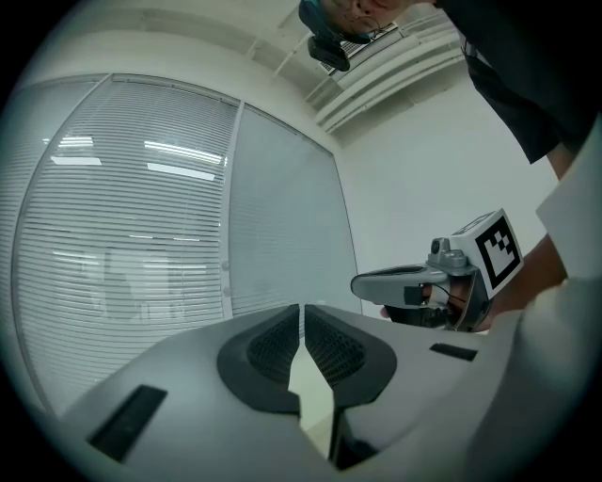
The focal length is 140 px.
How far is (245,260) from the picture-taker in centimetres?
59.9

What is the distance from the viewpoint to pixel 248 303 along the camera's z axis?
574mm

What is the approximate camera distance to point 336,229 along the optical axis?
1.086 meters

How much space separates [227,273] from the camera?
0.531 metres

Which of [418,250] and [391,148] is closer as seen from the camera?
[418,250]

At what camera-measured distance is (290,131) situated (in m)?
0.906

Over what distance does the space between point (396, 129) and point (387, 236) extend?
1.142 metres

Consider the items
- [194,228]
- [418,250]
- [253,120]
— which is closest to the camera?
[194,228]

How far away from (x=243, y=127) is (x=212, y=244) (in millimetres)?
679

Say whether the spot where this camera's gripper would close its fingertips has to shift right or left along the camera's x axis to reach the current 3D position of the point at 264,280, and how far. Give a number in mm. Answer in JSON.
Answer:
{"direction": "left", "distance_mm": 189}

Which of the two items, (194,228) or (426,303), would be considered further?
(194,228)

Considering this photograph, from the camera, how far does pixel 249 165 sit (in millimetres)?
666

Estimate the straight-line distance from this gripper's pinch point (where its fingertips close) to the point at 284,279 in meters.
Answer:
0.633

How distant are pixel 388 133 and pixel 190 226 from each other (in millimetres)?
1835

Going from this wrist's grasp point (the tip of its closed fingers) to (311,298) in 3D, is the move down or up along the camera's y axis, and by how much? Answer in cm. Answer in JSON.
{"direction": "down", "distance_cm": 30.6}

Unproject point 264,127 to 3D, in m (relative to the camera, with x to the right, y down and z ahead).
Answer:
(-0.247, -0.721, 0.758)

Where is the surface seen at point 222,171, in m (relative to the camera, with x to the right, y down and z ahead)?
(-0.374, -0.314, 0.570)

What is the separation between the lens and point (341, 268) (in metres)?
1.070

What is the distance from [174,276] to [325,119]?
6.143 feet

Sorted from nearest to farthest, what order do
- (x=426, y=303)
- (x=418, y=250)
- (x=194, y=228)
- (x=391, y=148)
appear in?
(x=426, y=303), (x=194, y=228), (x=418, y=250), (x=391, y=148)

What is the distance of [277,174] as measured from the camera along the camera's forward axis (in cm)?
77.5

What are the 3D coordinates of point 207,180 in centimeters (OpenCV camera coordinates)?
(-41.5, -25.7, 52.1)

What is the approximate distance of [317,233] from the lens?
36.58 inches

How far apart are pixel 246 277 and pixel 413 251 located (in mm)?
1183

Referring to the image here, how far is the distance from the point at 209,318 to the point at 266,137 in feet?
3.287

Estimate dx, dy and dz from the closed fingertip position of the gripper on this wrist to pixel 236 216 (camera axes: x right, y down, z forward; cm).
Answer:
(-30.6, -15.8, 48.5)

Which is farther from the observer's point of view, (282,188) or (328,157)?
(328,157)
